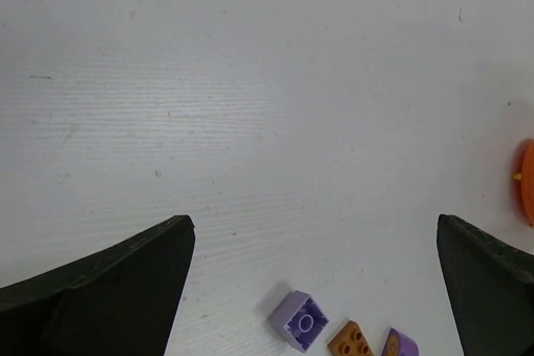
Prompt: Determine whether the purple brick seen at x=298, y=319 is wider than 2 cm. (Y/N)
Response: Y

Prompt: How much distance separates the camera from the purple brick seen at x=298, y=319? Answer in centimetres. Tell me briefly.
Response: Close to 30.6 cm.

